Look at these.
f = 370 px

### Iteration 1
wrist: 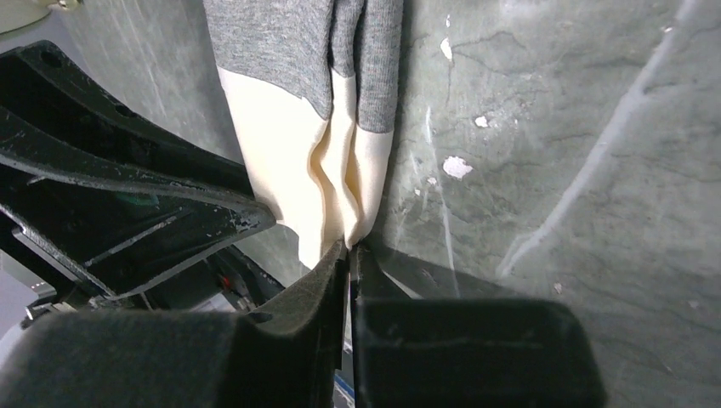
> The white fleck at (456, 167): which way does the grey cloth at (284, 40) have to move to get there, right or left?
right
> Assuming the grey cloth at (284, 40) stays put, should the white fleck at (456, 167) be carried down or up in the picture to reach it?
up

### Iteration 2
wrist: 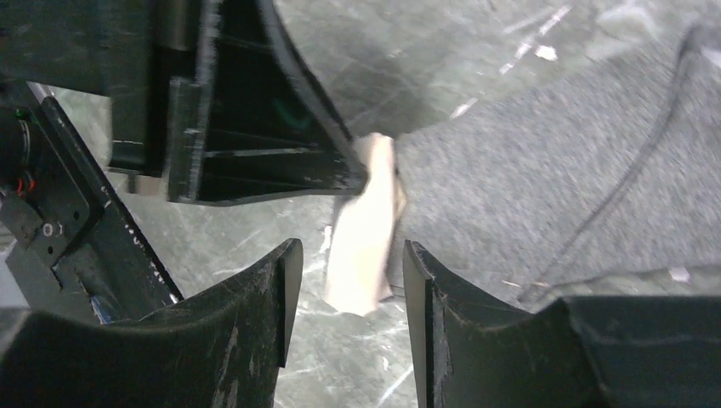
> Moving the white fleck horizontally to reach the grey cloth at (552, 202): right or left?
left
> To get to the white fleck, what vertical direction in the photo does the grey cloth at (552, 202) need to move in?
down
